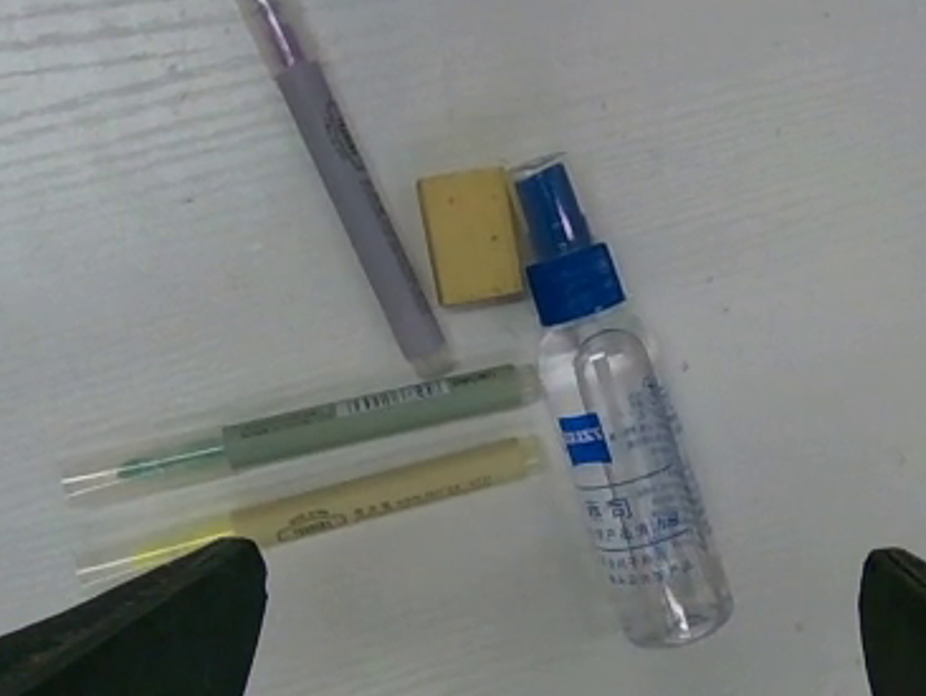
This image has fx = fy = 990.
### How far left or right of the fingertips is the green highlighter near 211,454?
Left 9.1 centimetres

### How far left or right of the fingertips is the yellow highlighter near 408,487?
Left 4.3 centimetres

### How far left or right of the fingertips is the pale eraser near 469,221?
Left 2.6 centimetres

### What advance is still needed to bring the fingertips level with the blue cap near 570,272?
10.8 centimetres

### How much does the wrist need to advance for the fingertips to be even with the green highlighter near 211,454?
7.4 centimetres

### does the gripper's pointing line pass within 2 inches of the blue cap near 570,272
Yep

